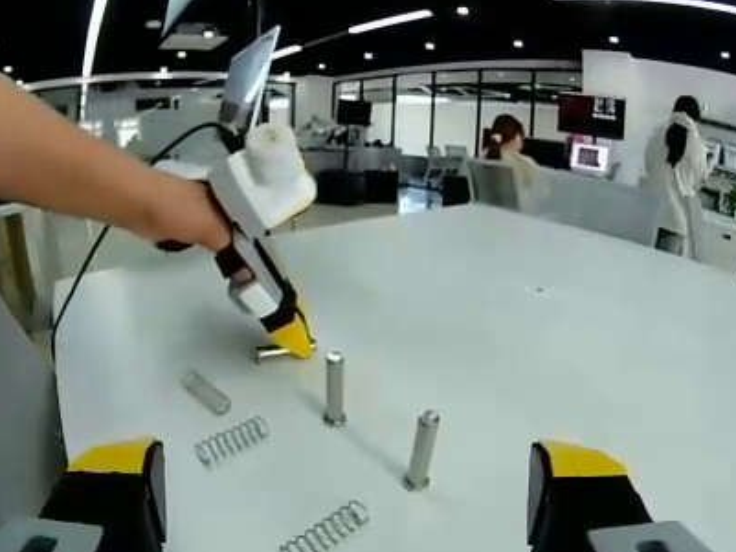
Please identify which of the surface at x=590, y=68 and the surface at x=305, y=298 is nearest the camera.
The surface at x=305, y=298 is nearer.
Which is the more distant of the surface at x=380, y=270 and the surface at x=435, y=54?
My answer is the surface at x=435, y=54.
What's the distance to the surface at x=191, y=87 from the camera position?
I'd estimate 4.13 metres.
Estimate the camera's range to the surface at x=35, y=387.
The surface at x=35, y=387 sits about 0.24 metres away.
Measure the surface at x=615, y=74 to the surface at x=35, y=387, straight line.
Approximately 4.99 metres.
